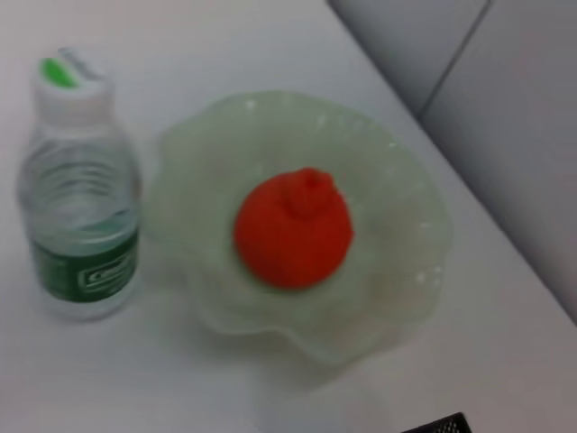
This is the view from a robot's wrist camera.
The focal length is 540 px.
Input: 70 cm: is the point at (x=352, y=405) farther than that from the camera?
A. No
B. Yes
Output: A
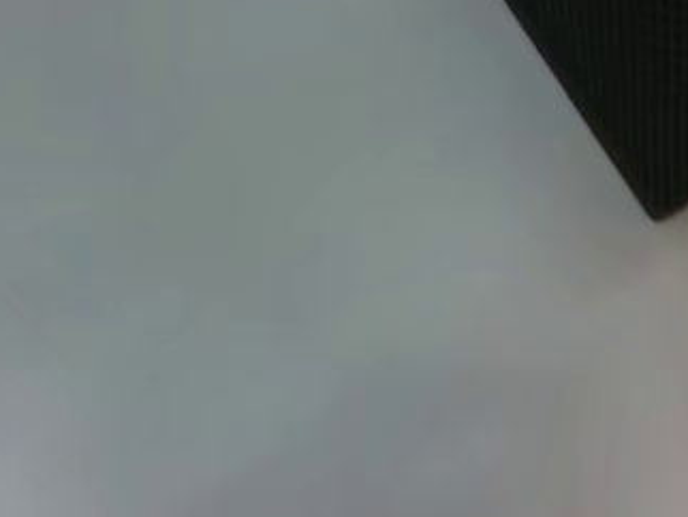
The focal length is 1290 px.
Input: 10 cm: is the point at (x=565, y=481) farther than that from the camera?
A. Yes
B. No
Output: A
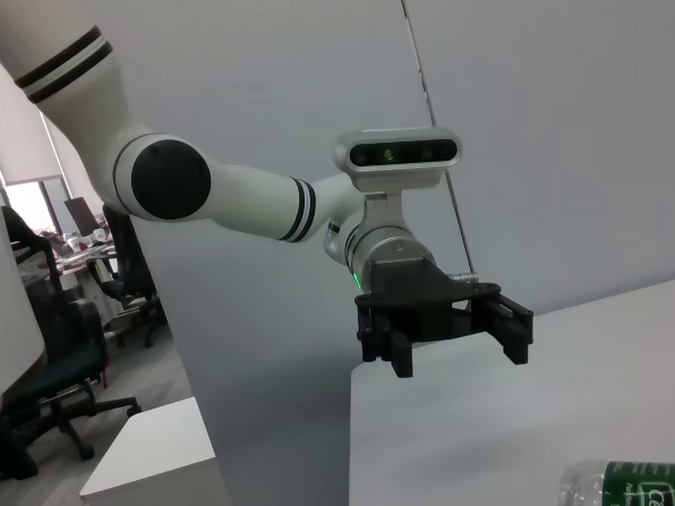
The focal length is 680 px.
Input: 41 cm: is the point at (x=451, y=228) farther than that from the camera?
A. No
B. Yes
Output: B
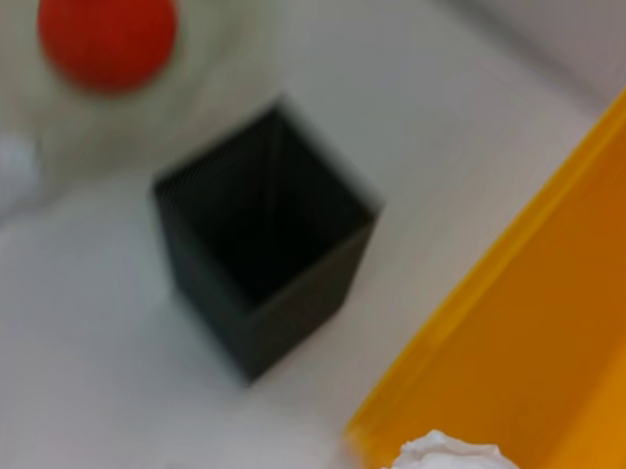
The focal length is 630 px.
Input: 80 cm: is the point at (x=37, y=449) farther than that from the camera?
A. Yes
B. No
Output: B
